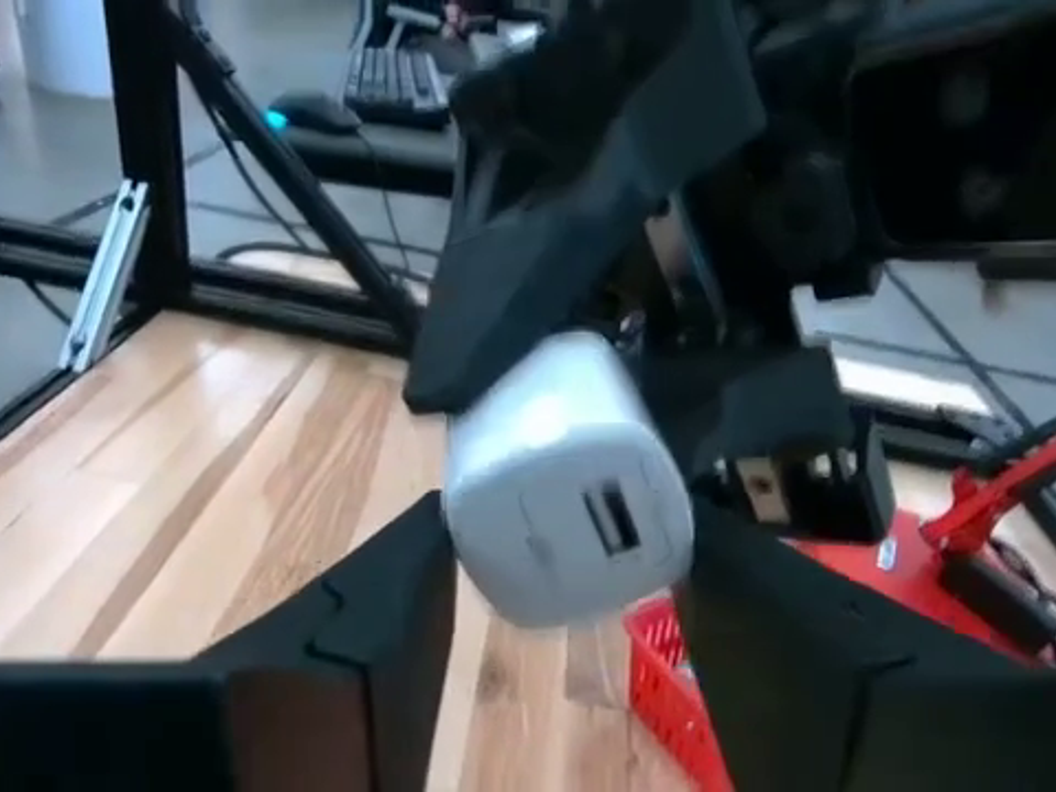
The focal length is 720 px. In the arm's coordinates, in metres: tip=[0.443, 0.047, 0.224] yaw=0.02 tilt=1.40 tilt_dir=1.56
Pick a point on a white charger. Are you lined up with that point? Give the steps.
White charger: pixel (568, 507)
Going straight down, the gripper lands at: (566, 521)
Gap right in the image ≈ -0.004 m
Gap up in the image ≈ -0.018 m
Image right, in the arm's axes = (cos(yaw), sin(yaw)) = (cos(0.02), sin(0.02)) = (1.000, 0.020)
Image up, in the arm's axes = (-sin(yaw), cos(yaw)) = (-0.020, 1.000)
Move = gap right × image right + gap up × image up = -0.004 × (1.000, 0.020) + (-0.018) × (-0.020, 1.000) = (-0.004, -0.018) m
Target = tip + move = (0.443, 0.047) + (-0.004, -0.018) = (0.439, 0.029) m
Length of the move = √((-0.004)² + (-0.018)²) = 0.018 m
Lined up (within 0.02 m)? 0.018 < 0.02, so yes
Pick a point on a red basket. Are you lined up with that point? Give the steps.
Red basket: pixel (665, 700)
Going straight down, the gripper lands at: (566, 521)
Gap right in the image ≈ 0.103 m
Gap up in the image ≈ 0.132 m, ignoring height (the point only appears below the landing spot because of the viewpoint)
Image right, in the arm's axes = (cos(yaw), sin(yaw)) = (cos(0.02), sin(0.02)) = (1.000, 0.020)
Image up, in the arm's axes = (-sin(yaw), cos(yaw)) = (-0.020, 1.000)
Move = gap right × image right + gap up × image up = 0.103 × (1.000, 0.020) + 0.132 × (-0.020, 1.000) = (0.100, 0.134) m
Target = tip + move = (0.443, 0.047) + (0.100, 0.134) = (0.543, 0.181) m
Length of the move = √(0.100² + 0.134²) = 0.167 m
Lined up (within 0.02 m)? 0.167 ≥ 0.02, so no
